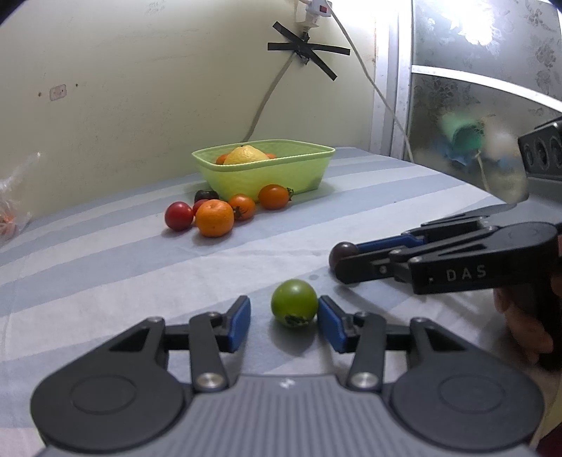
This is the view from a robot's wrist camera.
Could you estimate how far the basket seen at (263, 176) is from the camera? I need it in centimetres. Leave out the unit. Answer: 30
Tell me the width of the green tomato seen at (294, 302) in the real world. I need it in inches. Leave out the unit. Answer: 1
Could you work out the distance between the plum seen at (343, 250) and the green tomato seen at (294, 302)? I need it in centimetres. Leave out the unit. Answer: 7
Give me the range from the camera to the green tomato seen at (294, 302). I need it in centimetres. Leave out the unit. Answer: 15
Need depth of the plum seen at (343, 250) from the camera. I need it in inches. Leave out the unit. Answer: 8
